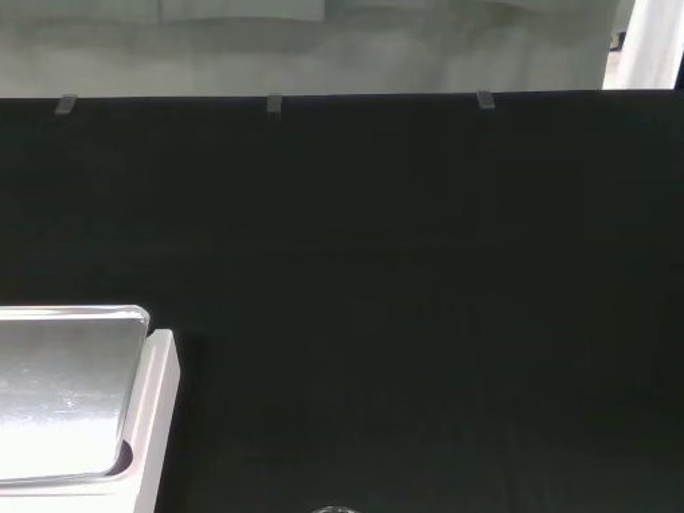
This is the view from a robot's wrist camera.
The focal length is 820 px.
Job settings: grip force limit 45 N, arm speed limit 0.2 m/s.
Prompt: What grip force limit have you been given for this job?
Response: My grip force limit for this job is 45 N.

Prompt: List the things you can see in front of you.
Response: Dark surface, white device with metal plate, small grey tabs, pale background material, shiny bit at bottom edge

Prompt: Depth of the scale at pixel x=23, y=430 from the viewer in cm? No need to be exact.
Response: 53

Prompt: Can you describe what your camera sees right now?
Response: Most of the view is a dark, nearly black surface with a few small grey clips or tabs along its far edge. At the lower left is part of a white device with a shiny metal plate on top, and a small piece of something clear or shiny just shows at the bottom edge. Pale grey-green material fills the background beyond the dark surface.

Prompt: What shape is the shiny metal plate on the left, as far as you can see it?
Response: Rectangular with rounded corners

